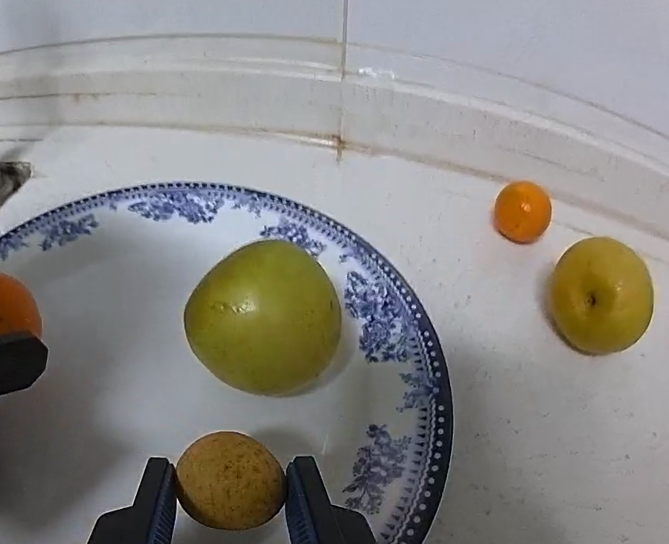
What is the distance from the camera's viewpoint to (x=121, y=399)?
14.9 centimetres

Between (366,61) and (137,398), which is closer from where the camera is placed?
(137,398)

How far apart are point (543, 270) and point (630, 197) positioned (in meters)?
0.106

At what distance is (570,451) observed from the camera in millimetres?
158

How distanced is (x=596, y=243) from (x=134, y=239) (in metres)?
0.201

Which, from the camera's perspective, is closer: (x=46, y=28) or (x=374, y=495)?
(x=374, y=495)

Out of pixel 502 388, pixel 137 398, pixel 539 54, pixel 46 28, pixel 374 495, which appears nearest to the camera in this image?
pixel 374 495

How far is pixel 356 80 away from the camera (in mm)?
269

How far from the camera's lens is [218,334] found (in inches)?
5.28

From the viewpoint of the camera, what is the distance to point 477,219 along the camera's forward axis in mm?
252

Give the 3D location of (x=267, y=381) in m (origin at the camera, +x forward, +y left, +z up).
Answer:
(0.137, 0.019, -0.032)

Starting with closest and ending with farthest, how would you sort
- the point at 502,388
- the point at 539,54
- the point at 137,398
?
the point at 137,398 → the point at 502,388 → the point at 539,54

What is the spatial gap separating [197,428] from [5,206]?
195mm

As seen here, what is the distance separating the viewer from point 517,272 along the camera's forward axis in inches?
8.88

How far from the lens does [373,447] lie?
0.142 meters

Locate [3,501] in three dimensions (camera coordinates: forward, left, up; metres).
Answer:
(0.113, 0.103, -0.071)

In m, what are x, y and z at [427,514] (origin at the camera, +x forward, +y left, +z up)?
(0.122, -0.029, -0.066)

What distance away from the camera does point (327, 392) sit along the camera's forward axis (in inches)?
6.23

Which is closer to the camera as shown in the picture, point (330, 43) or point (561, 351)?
point (561, 351)

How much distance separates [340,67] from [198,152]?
3.94 inches

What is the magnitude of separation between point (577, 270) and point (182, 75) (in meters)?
0.247

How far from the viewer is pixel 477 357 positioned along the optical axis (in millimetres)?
184

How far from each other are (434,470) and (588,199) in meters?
0.223
